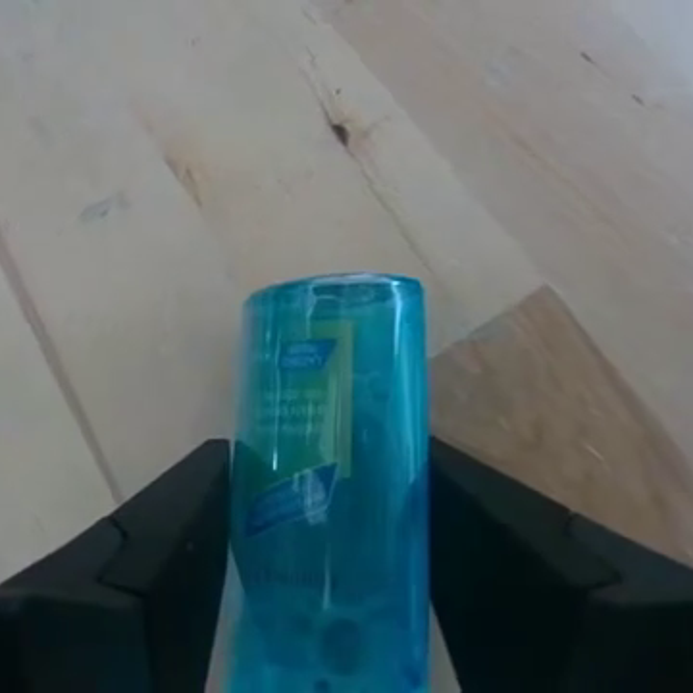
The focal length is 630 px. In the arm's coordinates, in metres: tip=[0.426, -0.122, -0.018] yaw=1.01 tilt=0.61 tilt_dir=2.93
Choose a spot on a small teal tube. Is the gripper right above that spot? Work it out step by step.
Small teal tube: pixel (328, 443)
Spot straight below the gripper: (327, 461)
Gap right in the picture ≈ 0.004 m
Gap up in the picture ≈ 0.000 m
Picture right, in the arm's axes = (cos(yaw), sin(yaw)) = (cos(1.01), sin(1.01)) = (0.532, 0.847)
Picture up, in the arm's axes = (-sin(yaw), cos(yaw)) = (-0.847, 0.532)
Move = gap right * picture right + gap up * picture up = 0.004 * (0.532, 0.847) + 0.000 * (-0.847, 0.532) = (0.002, 0.003) m
Goal = tip + move = (0.426, -0.122) + (0.002, 0.003) = (0.428, -0.119) m
Distance to move = sqrt(0.002^2 + 0.003^2) = 0.004 m
Lined up (within 0.02 m)? 0.004 < 0.02, so yes
